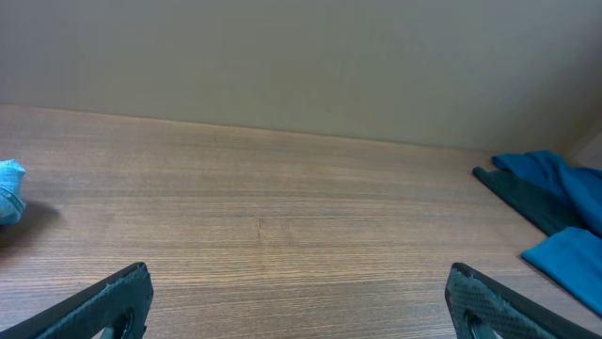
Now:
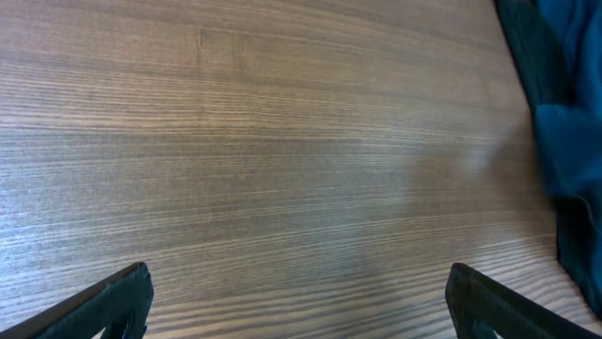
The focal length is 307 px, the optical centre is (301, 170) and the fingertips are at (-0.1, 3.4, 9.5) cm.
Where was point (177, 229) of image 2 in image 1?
out of view
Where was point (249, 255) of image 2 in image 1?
out of view
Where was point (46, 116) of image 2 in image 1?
[158, 278]
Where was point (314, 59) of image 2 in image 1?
[342, 227]
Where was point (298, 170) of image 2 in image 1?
[347, 307]
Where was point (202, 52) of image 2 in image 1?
[261, 231]
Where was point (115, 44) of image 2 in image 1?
[204, 232]
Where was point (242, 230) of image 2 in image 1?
out of view
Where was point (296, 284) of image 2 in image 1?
out of view
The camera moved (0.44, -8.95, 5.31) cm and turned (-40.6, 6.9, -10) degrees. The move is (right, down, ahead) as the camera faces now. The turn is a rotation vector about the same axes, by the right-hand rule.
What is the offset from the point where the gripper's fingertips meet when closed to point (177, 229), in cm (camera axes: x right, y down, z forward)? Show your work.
Same point in image 1: out of view, so can't triangulate
Depth by eye ≈ 21.1 cm
Right of the camera = (x - centre x) × depth / focal length = (177 - 301) × 21.1 / 307 = -8.5 cm
Down from the camera = (y - centre y) × depth / focal length = (229 - 170) × 21.1 / 307 = 4.1 cm
From the fingertips = (right, down, depth) - fingertips = (-8.5, 4.1, 21.1) - (-0.1, 3.4, 9.5) = (-8.4, 0.7, 11.6) cm
Is that point where the fingertips would close? no
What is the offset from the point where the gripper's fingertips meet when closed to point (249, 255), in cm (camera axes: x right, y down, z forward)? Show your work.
Same point in image 1: out of view, so can't triangulate
Depth by eye ≈ 22.5 cm
Right of the camera = (x - centre x) × depth / focal length = (249 - 301) × 22.5 / 307 = -3.8 cm
Down from the camera = (y - centre y) × depth / focal length = (255 - 170) × 22.5 / 307 = 6.2 cm
From the fingertips = (right, down, depth) - fingertips = (-3.8, 6.2, 22.5) - (-0.1, 3.4, 9.5) = (-3.7, 2.8, 13.0) cm
Is that point where the fingertips would close? no
